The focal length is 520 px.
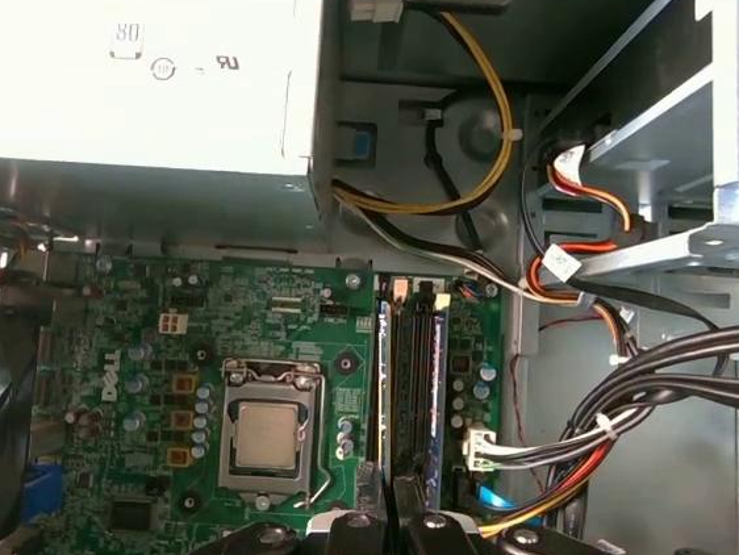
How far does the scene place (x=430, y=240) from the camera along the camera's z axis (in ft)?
0.930

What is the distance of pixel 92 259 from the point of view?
270 millimetres

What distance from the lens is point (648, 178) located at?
0.796 ft

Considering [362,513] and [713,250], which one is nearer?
[362,513]

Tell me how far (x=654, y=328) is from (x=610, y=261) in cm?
6.4

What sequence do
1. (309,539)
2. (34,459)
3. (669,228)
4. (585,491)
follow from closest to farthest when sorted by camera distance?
(309,539) → (585,491) → (34,459) → (669,228)

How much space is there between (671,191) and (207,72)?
0.231 meters

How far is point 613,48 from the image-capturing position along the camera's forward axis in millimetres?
208

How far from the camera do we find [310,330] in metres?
0.271

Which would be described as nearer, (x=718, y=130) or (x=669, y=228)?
(x=718, y=130)

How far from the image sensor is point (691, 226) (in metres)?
0.290

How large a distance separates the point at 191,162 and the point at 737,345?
201mm

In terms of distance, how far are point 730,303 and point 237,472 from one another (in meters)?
0.246

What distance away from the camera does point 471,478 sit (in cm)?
25.3

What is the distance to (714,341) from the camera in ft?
0.664

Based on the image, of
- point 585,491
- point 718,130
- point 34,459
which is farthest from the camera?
point 34,459

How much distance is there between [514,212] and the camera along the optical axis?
29.0 cm

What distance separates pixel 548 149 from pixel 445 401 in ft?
0.430

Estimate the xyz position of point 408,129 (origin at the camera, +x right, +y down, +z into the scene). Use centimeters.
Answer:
(2.2, -8.3, 29.4)

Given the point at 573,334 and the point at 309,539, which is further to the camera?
the point at 573,334

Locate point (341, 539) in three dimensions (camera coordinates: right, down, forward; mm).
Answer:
(-6, 54, 105)

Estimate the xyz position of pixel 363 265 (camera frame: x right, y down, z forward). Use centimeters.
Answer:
(-0.3, -0.7, 28.2)

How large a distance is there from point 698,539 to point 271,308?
268mm
